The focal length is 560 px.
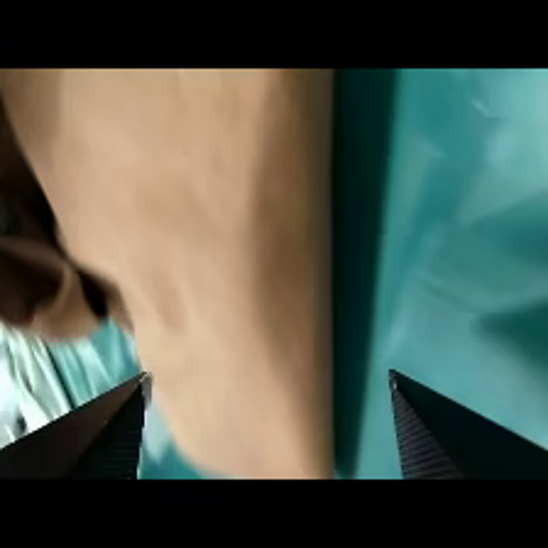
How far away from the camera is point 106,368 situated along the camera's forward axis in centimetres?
40.0

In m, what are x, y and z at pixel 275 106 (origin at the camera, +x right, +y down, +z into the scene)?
(0.010, -0.053, 0.150)

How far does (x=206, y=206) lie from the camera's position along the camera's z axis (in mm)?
186

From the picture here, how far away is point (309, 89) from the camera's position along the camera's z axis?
14.8 cm

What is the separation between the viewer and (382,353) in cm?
17.8

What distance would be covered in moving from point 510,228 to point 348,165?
0.049 m

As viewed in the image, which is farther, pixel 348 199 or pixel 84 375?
pixel 84 375

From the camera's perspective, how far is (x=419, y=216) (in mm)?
148

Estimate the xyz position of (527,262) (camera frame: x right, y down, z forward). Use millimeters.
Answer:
(67, -10, 130)

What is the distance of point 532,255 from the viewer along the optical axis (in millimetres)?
128

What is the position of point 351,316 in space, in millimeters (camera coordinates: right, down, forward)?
(37, 4, 184)

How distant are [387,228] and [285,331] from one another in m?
0.050

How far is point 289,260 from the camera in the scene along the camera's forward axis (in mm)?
174

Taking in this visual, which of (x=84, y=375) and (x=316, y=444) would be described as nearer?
(x=316, y=444)

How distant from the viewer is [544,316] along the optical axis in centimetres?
13.2

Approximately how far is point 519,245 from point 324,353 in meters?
0.078

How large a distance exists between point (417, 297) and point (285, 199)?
47 mm

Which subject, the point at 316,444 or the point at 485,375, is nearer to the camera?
the point at 485,375

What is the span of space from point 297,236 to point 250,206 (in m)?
0.017

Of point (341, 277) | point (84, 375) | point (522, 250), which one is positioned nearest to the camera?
point (522, 250)

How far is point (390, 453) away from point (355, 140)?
10.6cm

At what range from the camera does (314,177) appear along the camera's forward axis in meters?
0.161

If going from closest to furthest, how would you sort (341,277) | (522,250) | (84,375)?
1. (522,250)
2. (341,277)
3. (84,375)
